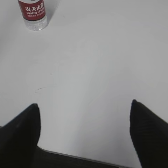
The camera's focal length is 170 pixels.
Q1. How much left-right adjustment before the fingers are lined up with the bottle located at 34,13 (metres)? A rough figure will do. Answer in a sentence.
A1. The lateral offset of the bottle located at 34,13 from the gripper fingertips is 0.13 m left.

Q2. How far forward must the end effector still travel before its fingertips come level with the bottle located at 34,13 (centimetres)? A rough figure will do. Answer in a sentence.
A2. The forward distance from the fingertips along the gripper's pointing direction to the bottle located at 34,13 is 39 cm.

